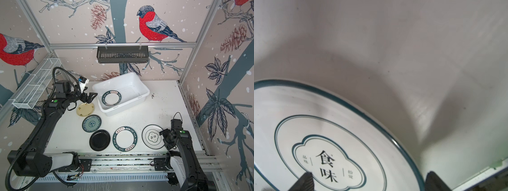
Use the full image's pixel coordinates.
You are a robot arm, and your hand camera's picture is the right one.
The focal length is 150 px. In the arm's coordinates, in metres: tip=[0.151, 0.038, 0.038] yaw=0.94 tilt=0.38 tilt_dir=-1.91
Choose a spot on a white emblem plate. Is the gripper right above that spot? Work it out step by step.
White emblem plate: at (317, 124)
Spot straight below the gripper: (377, 151)
Offset right in the image: about -0.050 m
Offset up in the image: about 0.009 m
Image right, in the arm's axes = (cos(yaw), sin(yaw)) = (cos(0.94), sin(0.94)) = (0.590, 0.808)
Image up, in the arm's axes = (-sin(yaw), cos(yaw)) = (-0.808, 0.590)
Move = offset right * image right + offset up * image up = -0.050 * (0.590, 0.808) + 0.009 * (-0.808, 0.590) = (-0.037, -0.035) m
Goal = tip + move = (0.151, 0.038) + (-0.037, -0.035) = (0.114, 0.003) m
Length of the move = sqrt((-0.037)^2 + (-0.035)^2) = 0.051 m
Lined up (within 0.02 m)? 0.051 >= 0.02, so no
